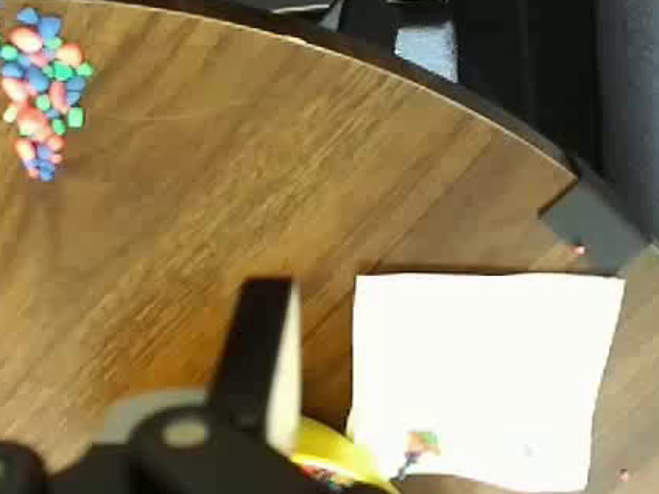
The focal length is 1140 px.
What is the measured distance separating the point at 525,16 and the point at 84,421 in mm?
1198

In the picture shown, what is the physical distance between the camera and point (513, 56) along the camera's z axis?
5.349 feet

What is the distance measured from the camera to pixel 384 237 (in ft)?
1.624

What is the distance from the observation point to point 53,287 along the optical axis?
0.498 m

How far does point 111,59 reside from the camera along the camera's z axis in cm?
44.3

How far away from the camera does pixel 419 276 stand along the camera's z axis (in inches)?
19.88

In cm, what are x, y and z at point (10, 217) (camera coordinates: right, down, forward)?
(-13.1, -1.3, 47.9)

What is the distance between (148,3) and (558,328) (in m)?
0.235

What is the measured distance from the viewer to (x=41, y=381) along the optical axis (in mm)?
525

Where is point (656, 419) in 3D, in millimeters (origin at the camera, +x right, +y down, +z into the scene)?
(164, 86, 567)

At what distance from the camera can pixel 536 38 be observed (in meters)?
1.617

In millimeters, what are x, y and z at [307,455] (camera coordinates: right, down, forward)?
(-8, 86, 475)

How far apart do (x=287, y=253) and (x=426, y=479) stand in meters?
0.153

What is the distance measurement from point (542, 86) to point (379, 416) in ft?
3.914

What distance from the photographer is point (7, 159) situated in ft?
1.523

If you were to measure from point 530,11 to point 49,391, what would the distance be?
120.9cm

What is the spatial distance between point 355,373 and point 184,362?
0.078 m

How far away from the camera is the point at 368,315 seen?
0.513 meters
